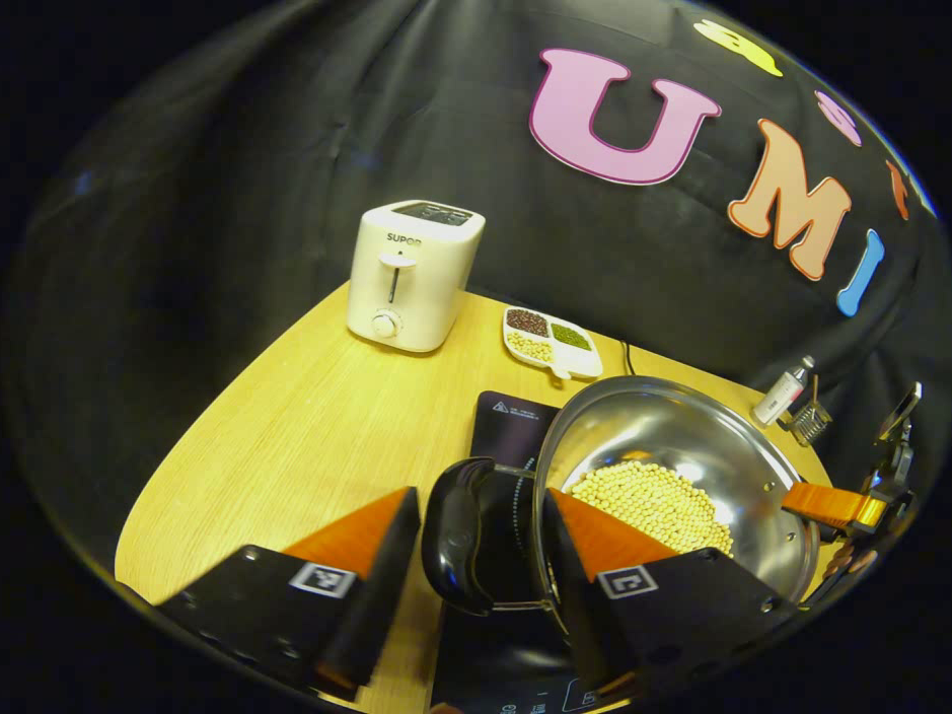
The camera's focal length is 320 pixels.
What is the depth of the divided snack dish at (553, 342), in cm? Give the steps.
Actual size ≈ 16.7 cm
Edges: (502, 322), (602, 368)
Apparent size = √((602 - 502)² + (368 - 322)²) = 110 px
Depth = focal length × actual size / apparent size = 320 × 16.7 / 110 = 48.6 cm
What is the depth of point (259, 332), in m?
0.513
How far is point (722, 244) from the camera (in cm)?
41.9
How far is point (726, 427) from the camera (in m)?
0.215
